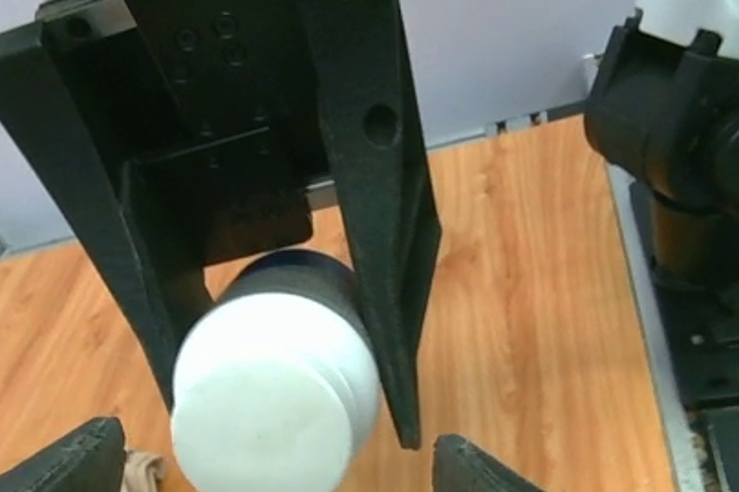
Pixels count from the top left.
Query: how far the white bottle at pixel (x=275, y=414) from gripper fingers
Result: 0.6cm
